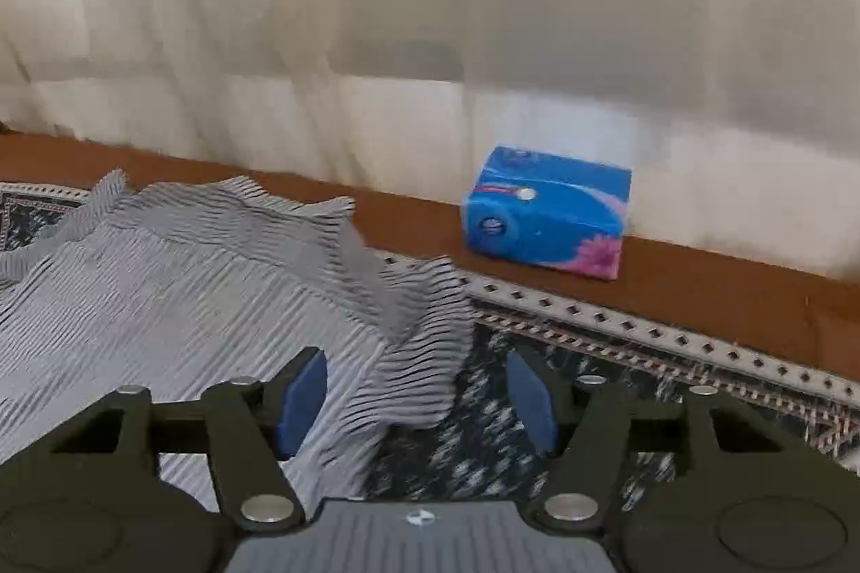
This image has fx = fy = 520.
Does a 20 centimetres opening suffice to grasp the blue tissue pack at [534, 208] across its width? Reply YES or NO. YES
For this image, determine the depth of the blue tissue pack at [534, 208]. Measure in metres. Approximately 0.385 metres.
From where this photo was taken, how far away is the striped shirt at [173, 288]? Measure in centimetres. The striped shirt at [173, 288] sits about 42.6 centimetres away.
